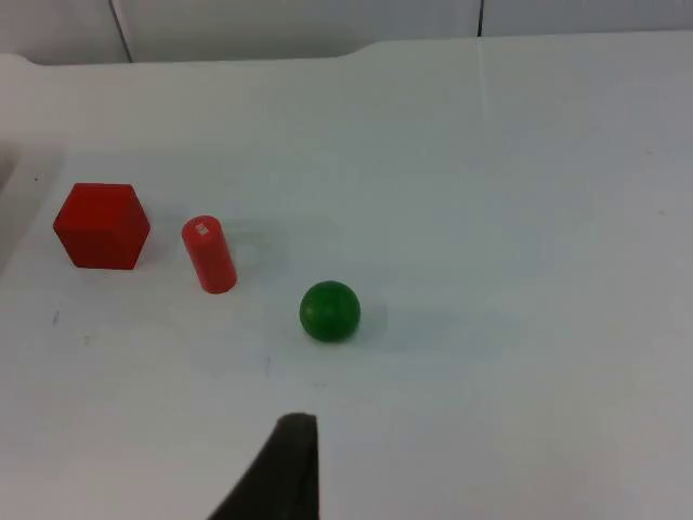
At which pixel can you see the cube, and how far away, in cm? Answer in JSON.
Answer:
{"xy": [102, 225], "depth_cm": 50.1}

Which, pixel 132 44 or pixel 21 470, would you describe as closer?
pixel 21 470

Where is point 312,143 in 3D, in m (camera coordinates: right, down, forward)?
(-0.031, -0.129, 0.631)

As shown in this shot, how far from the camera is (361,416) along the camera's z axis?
0.437 meters

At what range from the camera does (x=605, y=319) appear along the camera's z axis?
47.5cm

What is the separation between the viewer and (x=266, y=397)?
1.482 feet

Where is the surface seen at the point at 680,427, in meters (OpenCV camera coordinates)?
(0.210, 0.093, 0.417)

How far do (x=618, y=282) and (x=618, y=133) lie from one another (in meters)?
0.182

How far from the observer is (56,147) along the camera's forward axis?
650 millimetres

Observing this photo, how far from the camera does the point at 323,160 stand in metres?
0.613

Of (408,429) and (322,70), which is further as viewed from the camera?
(322,70)

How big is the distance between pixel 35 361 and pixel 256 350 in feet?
0.530

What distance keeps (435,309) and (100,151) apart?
37.1 cm

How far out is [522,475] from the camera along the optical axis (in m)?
0.404

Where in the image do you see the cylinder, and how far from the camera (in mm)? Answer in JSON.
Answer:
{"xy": [209, 255], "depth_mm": 480}

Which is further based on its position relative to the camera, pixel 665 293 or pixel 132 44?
pixel 132 44

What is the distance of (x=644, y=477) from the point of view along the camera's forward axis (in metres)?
0.398

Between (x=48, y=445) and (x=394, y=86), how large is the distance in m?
0.464

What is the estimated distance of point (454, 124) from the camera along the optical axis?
635 millimetres
